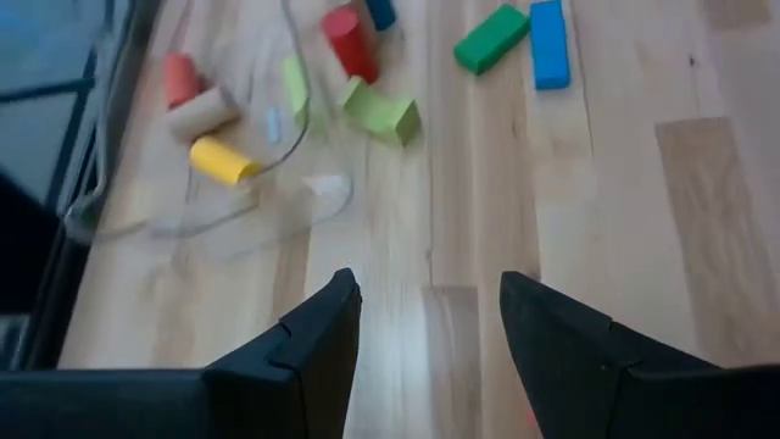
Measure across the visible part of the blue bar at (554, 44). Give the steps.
True size ≈ 2.6 cm
Edges: (532, 46), (567, 43)
Size in the image = √((567 − 532)² + (46 − 43)²) = 35 px
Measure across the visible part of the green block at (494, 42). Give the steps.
True size ≈ 3.3 cm
Edges: (478, 25), (505, 53)
Size in the image = √((505 − 478)² + (53 − 25)²) = 39 px
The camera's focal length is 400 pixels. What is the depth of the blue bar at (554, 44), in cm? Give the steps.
Distance = focal length × true size ÷ size in the image = 400 × 2.6 ÷ 35 = 29.7 cm
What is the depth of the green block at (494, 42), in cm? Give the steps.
Distance = focal length × true size ÷ size in the image = 400 × 3.3 ÷ 39 = 33.8 cm
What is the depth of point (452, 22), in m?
0.357
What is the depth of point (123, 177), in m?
0.395
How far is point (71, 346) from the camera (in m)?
0.345
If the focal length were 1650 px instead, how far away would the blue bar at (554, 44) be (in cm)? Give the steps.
Distance = focal length × true size ÷ size in the image = 1650 × 2.6 ÷ 35 = 122.6 cm
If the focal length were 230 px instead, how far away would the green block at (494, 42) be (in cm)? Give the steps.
Distance = focal length × true size ÷ size in the image = 230 × 3.3 ÷ 39 = 19.5 cm
